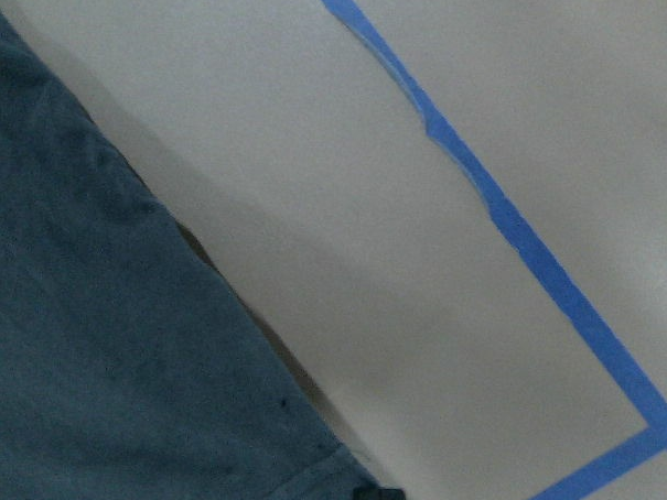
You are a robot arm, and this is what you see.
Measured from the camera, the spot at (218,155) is 0.215 m away.
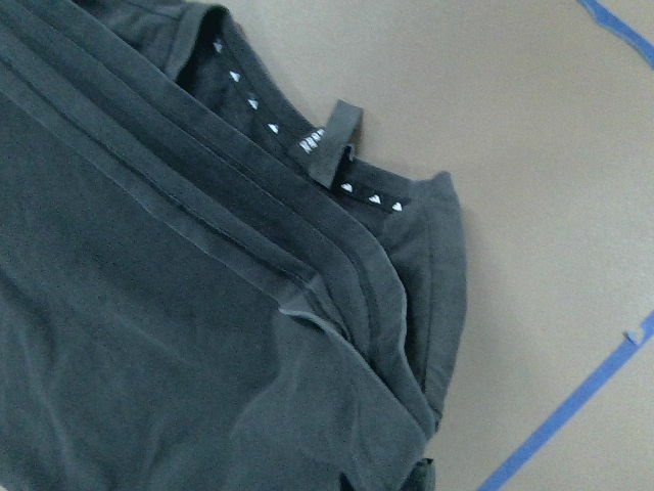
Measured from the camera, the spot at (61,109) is 0.312 m away.
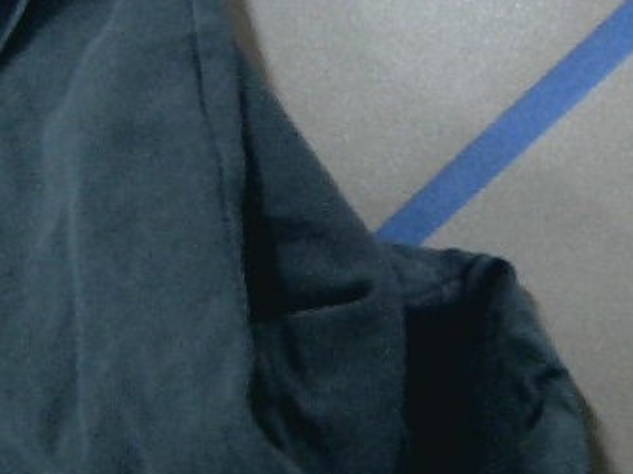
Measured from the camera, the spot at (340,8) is 0.220 m away.
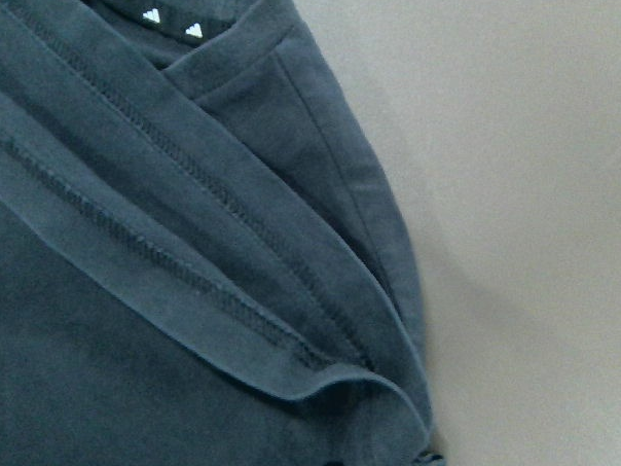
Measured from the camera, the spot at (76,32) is 0.173 m away.
